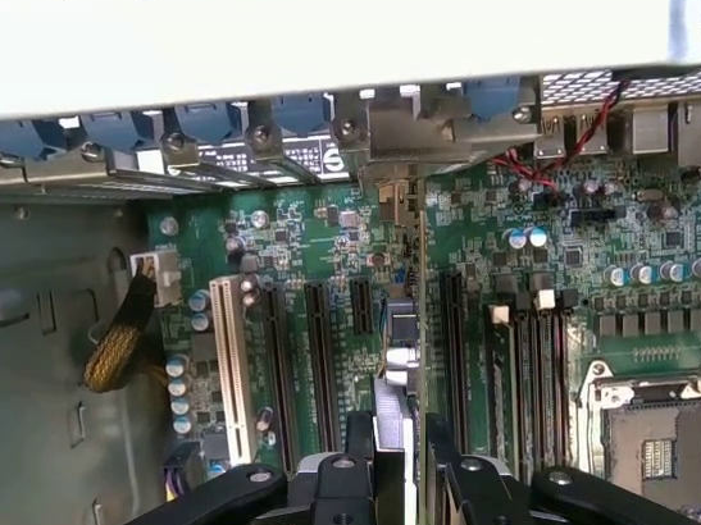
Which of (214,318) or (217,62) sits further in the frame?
(214,318)

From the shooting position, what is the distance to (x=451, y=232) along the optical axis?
22.9 cm

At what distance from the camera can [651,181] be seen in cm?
22.4

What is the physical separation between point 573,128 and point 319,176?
10.9 centimetres

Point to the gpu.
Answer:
[400, 346]

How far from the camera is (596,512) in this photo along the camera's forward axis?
8.8 centimetres

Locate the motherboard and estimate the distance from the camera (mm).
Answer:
[667, 234], 225 mm

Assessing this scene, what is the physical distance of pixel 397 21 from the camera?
0.08 m

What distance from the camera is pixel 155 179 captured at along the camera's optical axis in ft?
0.49

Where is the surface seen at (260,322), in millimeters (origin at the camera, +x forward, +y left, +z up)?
(234, 41, -28)

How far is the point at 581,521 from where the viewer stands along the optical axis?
0.299 ft

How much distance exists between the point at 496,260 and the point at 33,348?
18.4cm

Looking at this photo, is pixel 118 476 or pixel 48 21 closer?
pixel 48 21

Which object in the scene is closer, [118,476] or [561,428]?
[118,476]

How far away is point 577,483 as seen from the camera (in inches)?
3.84

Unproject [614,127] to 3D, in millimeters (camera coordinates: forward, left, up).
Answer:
(206, -109, 56)

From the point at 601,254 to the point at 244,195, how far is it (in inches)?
6.50

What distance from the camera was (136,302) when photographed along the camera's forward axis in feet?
0.59

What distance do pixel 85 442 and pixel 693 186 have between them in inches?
10.81
